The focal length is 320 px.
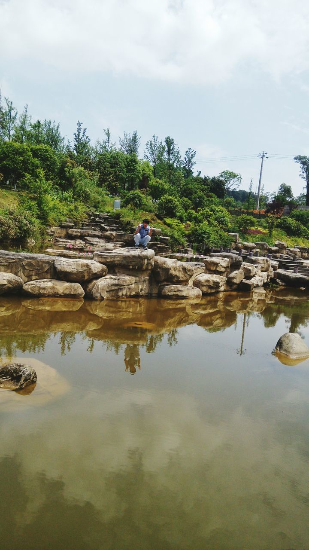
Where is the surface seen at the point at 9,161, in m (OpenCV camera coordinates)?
(-7.41, -5.78, 16.48)

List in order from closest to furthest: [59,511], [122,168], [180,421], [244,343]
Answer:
[59,511] < [180,421] < [244,343] < [122,168]

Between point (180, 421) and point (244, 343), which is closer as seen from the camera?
point (180, 421)

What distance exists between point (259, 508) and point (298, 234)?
2543cm

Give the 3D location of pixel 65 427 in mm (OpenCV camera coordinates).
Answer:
(-730, 1253, 2654)

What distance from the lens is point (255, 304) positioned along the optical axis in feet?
29.0

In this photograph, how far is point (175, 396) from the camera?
10.9 ft

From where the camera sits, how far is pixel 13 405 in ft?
9.48

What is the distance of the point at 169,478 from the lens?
2.27 metres

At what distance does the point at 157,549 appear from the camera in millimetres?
1758

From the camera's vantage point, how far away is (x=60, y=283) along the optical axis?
679cm

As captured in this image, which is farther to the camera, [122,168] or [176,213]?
[122,168]

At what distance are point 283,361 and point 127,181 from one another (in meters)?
24.3

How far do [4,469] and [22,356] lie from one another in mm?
1828

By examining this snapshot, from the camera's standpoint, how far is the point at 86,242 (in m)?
14.2

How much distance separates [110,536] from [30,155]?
60.2ft

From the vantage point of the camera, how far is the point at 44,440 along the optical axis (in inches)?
97.7

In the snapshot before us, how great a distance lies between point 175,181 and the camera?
1196 inches

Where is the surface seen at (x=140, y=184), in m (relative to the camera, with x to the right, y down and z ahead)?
(-1.18, -7.91, 28.08)

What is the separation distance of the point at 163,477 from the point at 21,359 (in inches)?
89.0

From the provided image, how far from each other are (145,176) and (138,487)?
27715mm

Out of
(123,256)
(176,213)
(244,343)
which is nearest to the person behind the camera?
(244,343)

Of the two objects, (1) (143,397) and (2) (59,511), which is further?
(1) (143,397)
